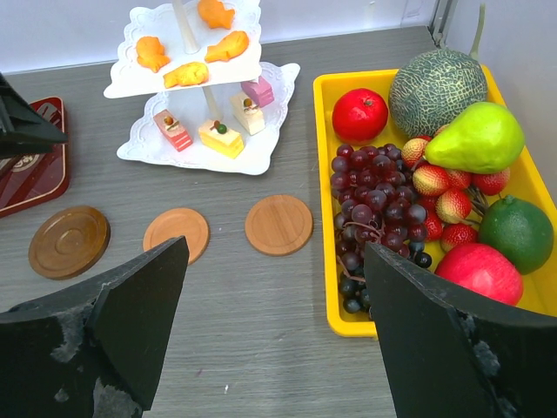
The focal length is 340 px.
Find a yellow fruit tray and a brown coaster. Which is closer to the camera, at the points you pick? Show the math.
Yellow fruit tray: pixel (526, 186), depth ≈ 38.0 cm
Brown coaster: pixel (279, 222), depth ≈ 44.7 cm
Comparison: 38.0 < 44.7
Answer: yellow fruit tray
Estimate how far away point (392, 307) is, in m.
0.112
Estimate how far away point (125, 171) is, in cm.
53.1
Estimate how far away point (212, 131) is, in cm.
50.2
